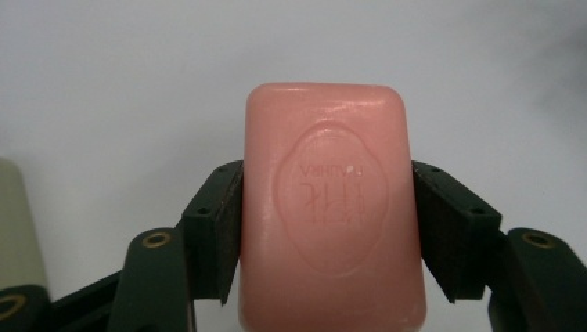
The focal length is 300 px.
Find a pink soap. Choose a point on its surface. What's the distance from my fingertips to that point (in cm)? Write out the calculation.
Where the fingertips would meet: pixel (319, 186), depth ≈ 11.4 cm
Pink soap: pixel (331, 264), depth ≈ 7.9 cm
Forward = object depth − fingertip depth = 7.9 − 11.4 = -3.5 cm
Right of the fingertips ≈ 0.0 cm
Down from the fingertips ≈ 1.8 cm
Distance = √(forward² + right² + down²) = √((-3.5)² + 0.0² + 1.8²) = 3.9 cm
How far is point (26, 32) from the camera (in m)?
0.207
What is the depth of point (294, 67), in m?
0.214
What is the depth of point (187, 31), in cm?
22.0
